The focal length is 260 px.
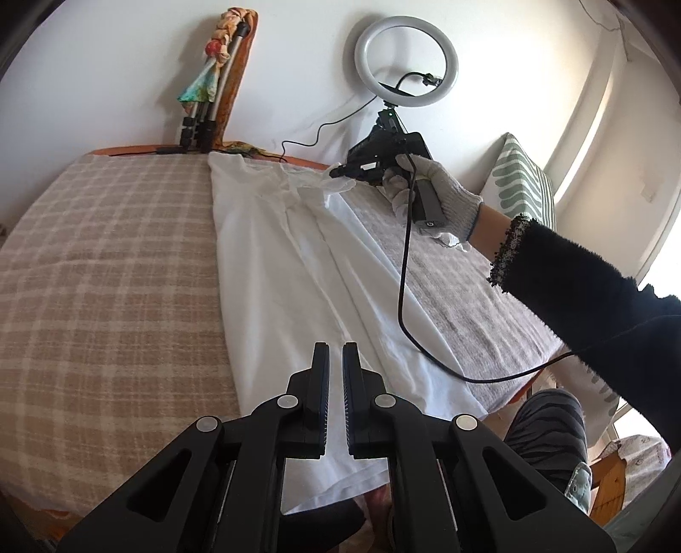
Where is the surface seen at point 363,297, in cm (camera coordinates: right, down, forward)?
(3.0, 1.7, 28.0)

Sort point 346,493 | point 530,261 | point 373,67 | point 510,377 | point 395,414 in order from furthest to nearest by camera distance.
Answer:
point 373,67 → point 510,377 → point 530,261 → point 346,493 → point 395,414

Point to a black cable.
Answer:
(404, 272)

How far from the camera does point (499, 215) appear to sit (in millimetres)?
270

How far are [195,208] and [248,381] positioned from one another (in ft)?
0.811

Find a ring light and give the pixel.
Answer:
[407, 60]

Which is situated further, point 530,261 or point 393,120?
point 393,120

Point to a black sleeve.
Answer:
[596, 306]

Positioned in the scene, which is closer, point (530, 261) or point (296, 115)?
point (530, 261)

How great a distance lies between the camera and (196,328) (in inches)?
7.36

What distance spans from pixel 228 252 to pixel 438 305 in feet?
0.892

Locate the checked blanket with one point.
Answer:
[107,277]

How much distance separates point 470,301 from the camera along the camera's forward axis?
0.378 m

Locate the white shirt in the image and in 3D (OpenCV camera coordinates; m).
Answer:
(298,272), at (-0.038, -0.010, 0.272)

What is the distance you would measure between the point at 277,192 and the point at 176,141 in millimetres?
335

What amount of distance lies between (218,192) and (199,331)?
0.228 metres

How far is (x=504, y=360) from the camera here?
0.301 m

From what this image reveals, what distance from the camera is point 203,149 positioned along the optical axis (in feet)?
1.475

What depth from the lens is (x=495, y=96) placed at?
1.992 ft

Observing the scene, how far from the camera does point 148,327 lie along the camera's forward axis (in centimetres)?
16.7

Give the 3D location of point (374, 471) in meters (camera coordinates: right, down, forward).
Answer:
(0.027, 0.132, 0.146)

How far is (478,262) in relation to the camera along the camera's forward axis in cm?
53.4
